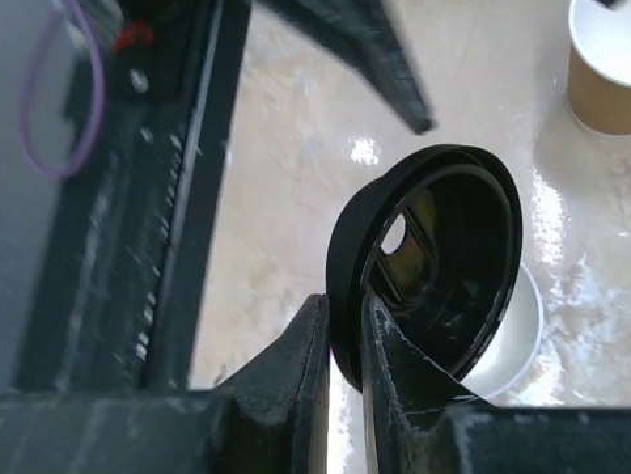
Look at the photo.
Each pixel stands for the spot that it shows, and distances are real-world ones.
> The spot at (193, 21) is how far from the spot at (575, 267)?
approximately 37.6 centimetres
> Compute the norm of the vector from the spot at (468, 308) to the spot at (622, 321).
approximately 17.9 centimetres
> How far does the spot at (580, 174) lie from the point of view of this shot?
approximately 33.6 centimetres
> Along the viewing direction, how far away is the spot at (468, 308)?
approximately 19.0 centimetres
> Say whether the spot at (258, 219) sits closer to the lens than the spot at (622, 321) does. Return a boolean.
false
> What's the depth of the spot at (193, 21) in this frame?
approximately 46.5 centimetres
